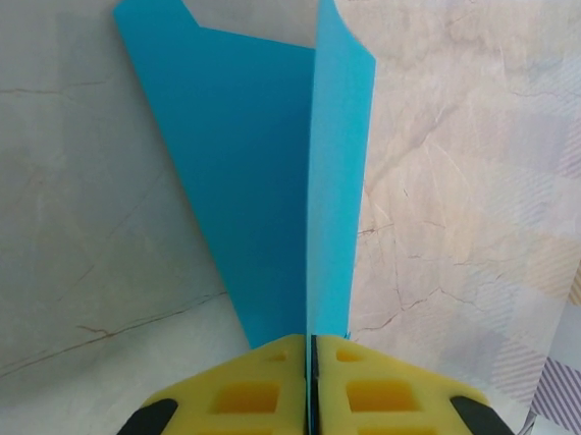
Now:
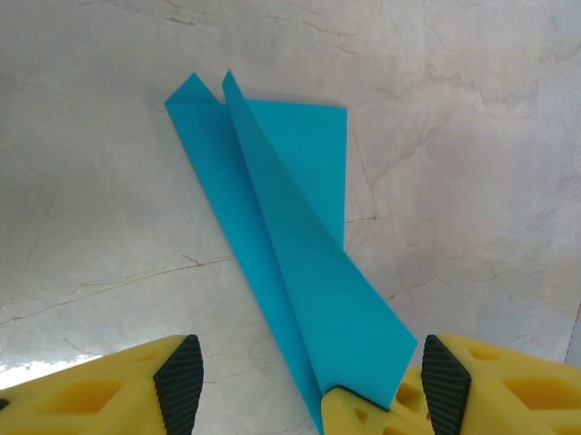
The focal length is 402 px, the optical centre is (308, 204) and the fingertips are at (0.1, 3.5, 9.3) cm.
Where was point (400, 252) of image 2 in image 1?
[400, 267]
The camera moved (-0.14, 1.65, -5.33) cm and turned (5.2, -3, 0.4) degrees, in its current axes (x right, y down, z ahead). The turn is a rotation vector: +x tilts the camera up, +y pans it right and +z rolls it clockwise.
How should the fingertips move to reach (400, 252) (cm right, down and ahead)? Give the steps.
Same point in image 1: (400, 267)
Lens distortion: small
Corrected for the turn = (400, 267) rotated by (-5.2, 3, -0.4) degrees = (425, 305)
Shift in y = 305 - 252 = 53 px
Pixels from centre = 305 - 204 = 101 px
Depth = (focal length · move down - pixels from centre · move ahead) / shift = (402 · 1.65 - 101 · (-5.33)) / 53 = (663.3 - (-538.33)) / 53 = 1201.63 / 53 = 22.7 cm
Right of the camera = (x - centre x) · depth / focal length = (400 - 308) · 22.7 / 402 = 5.2 cm
Down from the camera = (y - centre y) · depth / focal length = (252 - 204) · 22.7 / 402 = 2.7 cm
From the fingertips = (right, down, depth) - fingertips = (5.2, 2.7, 22.7) - (0.1, 3.5, 9.3) = (5.1, -0.8, 13.4) cm
Would the fingertips close on that exact spot? no
